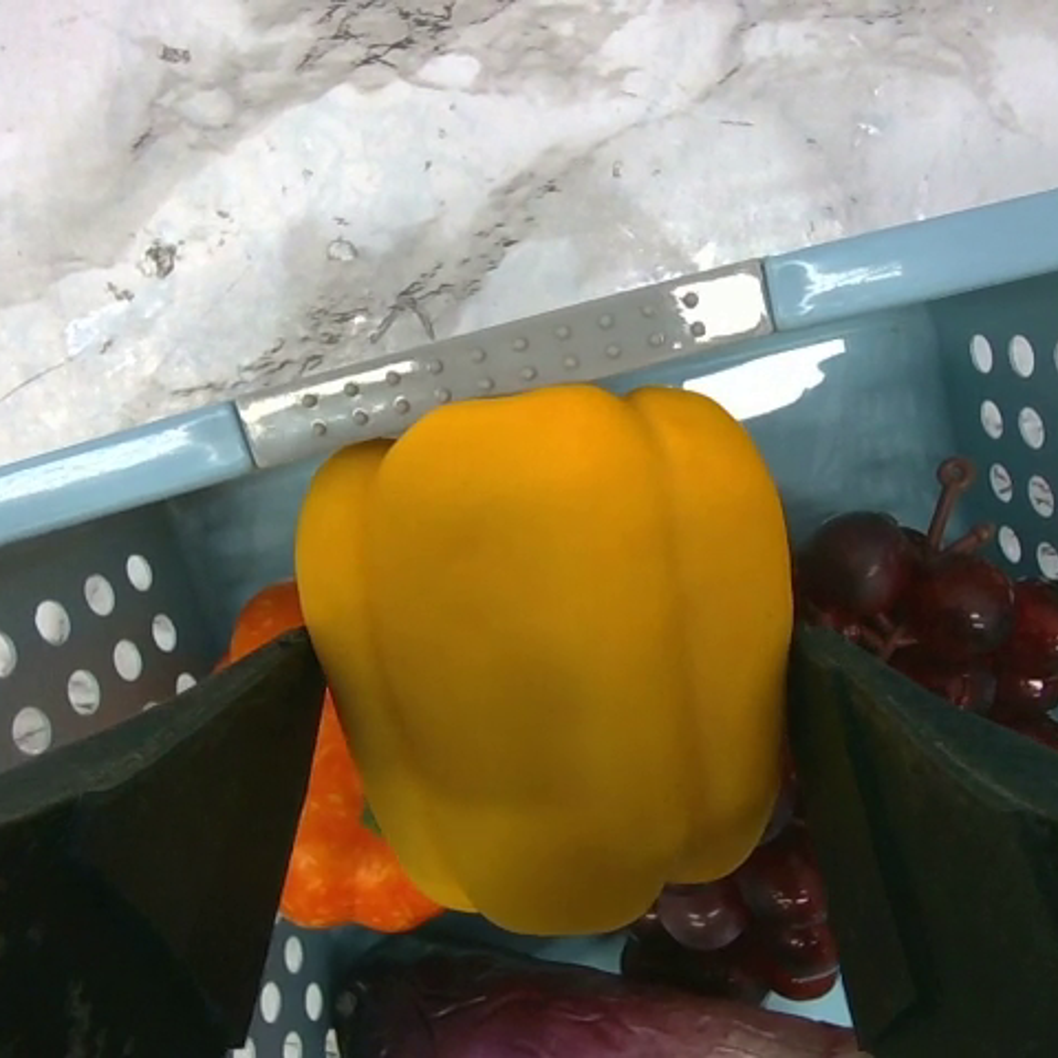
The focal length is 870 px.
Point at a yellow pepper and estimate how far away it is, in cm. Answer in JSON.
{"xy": [549, 642], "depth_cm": 11.4}
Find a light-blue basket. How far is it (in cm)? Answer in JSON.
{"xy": [505, 364], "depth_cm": 12.5}
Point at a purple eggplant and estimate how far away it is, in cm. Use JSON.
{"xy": [594, 1023], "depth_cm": 18.1}
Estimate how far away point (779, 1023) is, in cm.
16.7
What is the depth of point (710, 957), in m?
0.196
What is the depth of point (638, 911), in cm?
12.9
